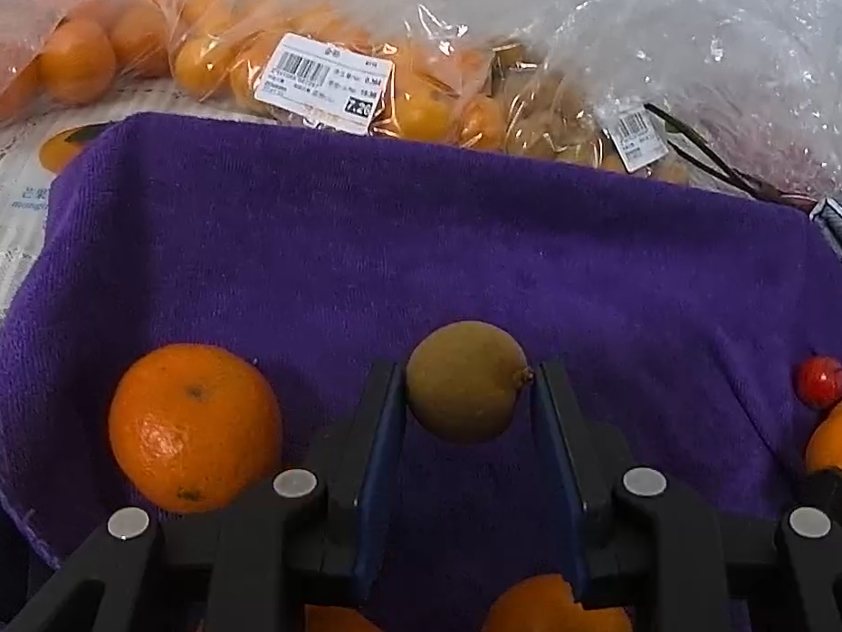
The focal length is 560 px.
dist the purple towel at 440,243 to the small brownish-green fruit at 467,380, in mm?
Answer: 99 millimetres
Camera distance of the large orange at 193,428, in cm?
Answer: 10.1 centimetres
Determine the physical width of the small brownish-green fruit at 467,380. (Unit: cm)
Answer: 2.4 centimetres
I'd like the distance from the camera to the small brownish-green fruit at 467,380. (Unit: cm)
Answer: 11.1 centimetres
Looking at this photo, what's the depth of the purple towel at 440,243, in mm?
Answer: 206 millimetres
